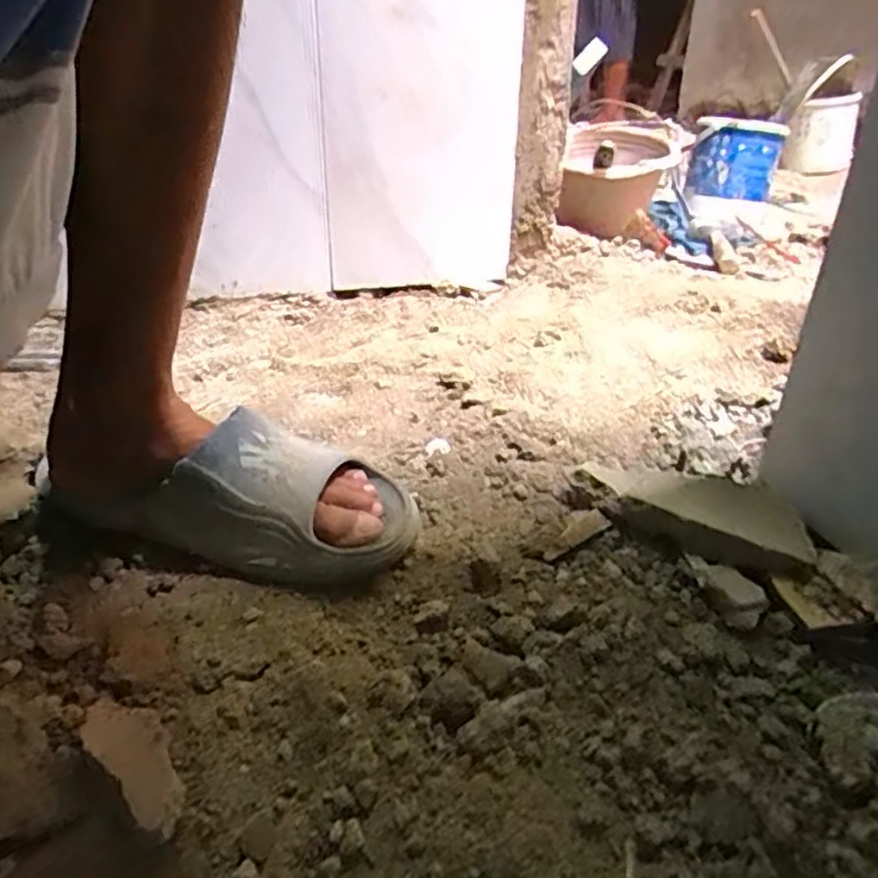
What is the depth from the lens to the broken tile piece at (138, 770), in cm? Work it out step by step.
Edge pixels: (88, 708), (174, 832)
Real size across the line of sight ≈ 7.4 cm
Size in pixels = √((174 - 88)² + (832 - 708)²) = 151 px
Focal length ≈ 690 px
Depth = focal length × real size / size in pixels = 690 × 7.4 / 151 = 33.8 cm
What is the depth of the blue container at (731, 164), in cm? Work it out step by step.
Edge pixels: (690, 158), (779, 158)
Real size across the line of sight ≈ 18.8 cm
Size in pixels = 779 - 690 = 89 px
Depth = focal length × real size / size in pixels = 690 × 18.8 / 89 = 145.8 cm
